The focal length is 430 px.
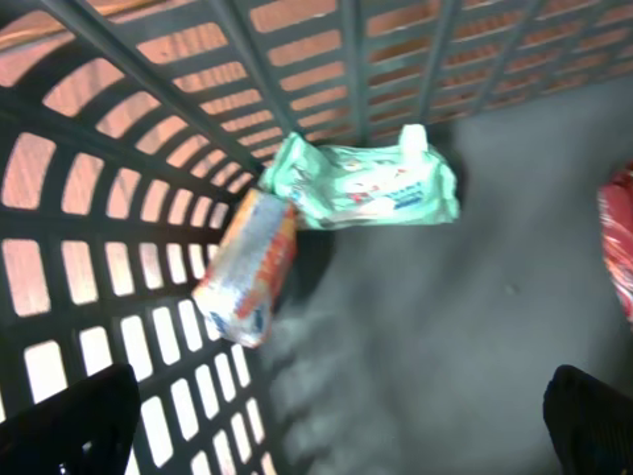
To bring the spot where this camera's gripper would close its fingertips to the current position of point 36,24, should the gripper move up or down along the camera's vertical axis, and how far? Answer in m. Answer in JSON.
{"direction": "up", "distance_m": 0.088}

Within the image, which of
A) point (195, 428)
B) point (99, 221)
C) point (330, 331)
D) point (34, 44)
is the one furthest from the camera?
point (330, 331)

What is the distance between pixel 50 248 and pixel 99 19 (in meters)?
0.08

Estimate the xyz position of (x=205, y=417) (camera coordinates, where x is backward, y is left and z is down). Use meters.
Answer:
(-0.213, 0.054, 0.089)

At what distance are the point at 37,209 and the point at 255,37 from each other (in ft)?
0.30

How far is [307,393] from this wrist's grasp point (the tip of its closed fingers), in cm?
20.8

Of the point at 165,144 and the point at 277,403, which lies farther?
the point at 277,403

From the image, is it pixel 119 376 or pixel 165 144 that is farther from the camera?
pixel 165 144

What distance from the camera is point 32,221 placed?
0.14m

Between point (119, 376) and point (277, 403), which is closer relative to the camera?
point (119, 376)

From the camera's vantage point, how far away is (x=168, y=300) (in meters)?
0.21

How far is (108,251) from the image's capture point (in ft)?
0.58

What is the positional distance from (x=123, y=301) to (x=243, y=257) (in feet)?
0.20

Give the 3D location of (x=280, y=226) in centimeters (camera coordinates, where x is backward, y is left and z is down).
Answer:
(-23.8, 2.0, -0.6)

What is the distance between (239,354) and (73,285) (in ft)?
0.43

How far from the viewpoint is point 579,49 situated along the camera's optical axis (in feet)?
0.68

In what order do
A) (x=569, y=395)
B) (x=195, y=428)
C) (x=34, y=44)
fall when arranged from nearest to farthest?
(x=569, y=395) < (x=34, y=44) < (x=195, y=428)

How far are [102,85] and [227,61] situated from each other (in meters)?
0.04

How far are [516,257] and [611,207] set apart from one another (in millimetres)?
62

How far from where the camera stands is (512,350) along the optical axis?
271 mm

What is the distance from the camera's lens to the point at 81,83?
13.7 centimetres

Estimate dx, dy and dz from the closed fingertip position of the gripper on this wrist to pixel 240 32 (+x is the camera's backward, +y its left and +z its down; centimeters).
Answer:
(-4.0, 2.8, -9.8)

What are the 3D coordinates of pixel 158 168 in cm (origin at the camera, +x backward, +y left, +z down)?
(-19.7, 7.1, -3.1)

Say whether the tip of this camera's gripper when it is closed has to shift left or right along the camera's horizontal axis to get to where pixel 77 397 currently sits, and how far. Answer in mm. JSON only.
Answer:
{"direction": "left", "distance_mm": 48}

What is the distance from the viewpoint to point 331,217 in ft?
0.80

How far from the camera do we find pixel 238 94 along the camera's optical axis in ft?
0.57

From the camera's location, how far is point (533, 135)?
271 mm
